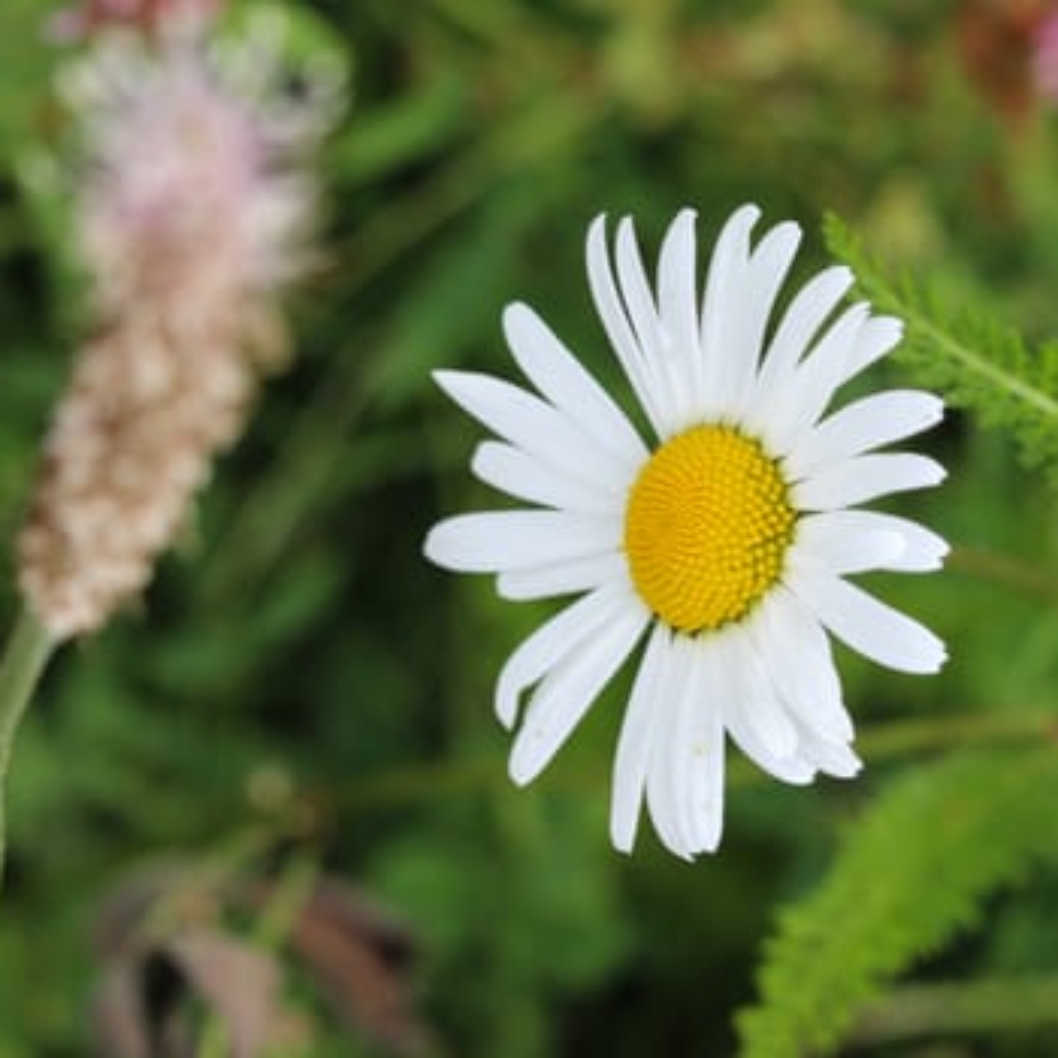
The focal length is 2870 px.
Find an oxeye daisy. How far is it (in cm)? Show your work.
Pixel: (699, 521)
Edges: (681, 853), (736, 213)
Apparent span = sqrt((736 - 681)**2 + (853 - 213)**2) = 642 px
True span ~ 4.5 cm
Depth = focal length * true span / apparent span = 2870 * 4.5 / 642 = 20.1 cm
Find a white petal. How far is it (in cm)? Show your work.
Pixel: (636, 742)
Edges: (618, 847), (660, 627)
Apparent span = sqrt((660 - 618)**2 + (847 - 627)**2) = 224 px
True span ~ 1.6 cm
Depth = focal length * true span / apparent span = 2870 * 1.6 / 224 = 20.5 cm
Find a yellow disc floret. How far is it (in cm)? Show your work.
Pixel: (708, 527)
Edges: (687, 630), (726, 427)
Apparent span = sqrt((726 - 687)**2 + (630 - 427)**2) = 207 px
True span ~ 1.5 cm
Depth = focal length * true span / apparent span = 2870 * 1.5 / 207 = 20.8 cm
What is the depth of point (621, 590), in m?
0.211
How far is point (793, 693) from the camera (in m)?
0.193
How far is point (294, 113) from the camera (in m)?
0.301
